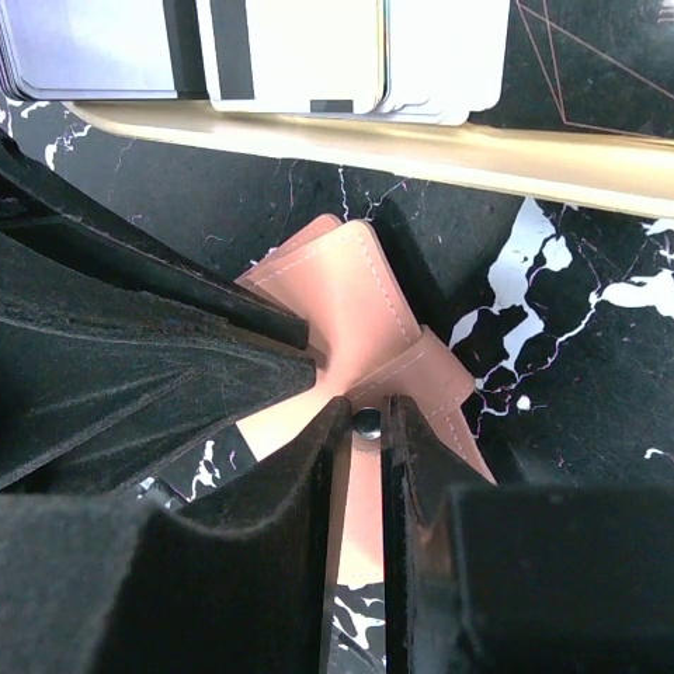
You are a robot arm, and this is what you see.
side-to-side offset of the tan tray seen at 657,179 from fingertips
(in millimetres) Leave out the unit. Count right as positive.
52
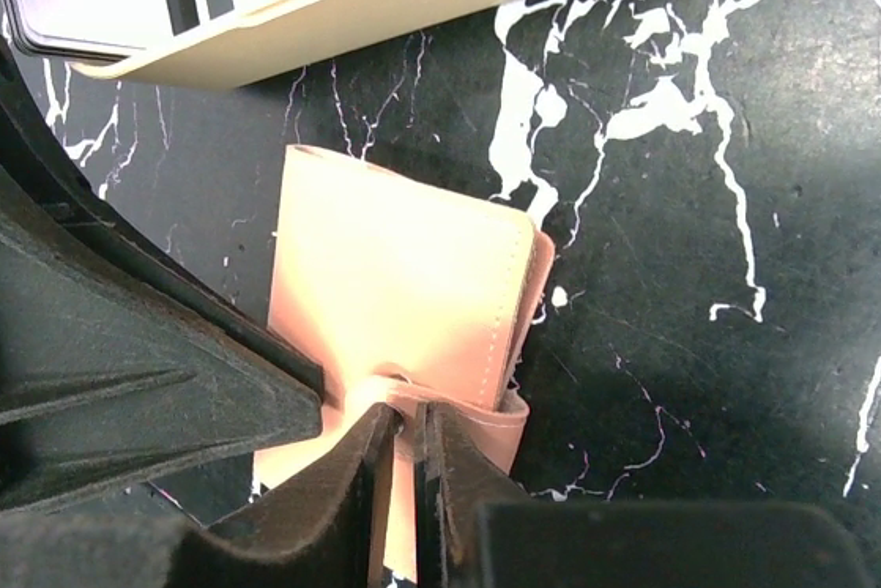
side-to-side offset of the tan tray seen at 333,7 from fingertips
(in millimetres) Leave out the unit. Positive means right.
-12
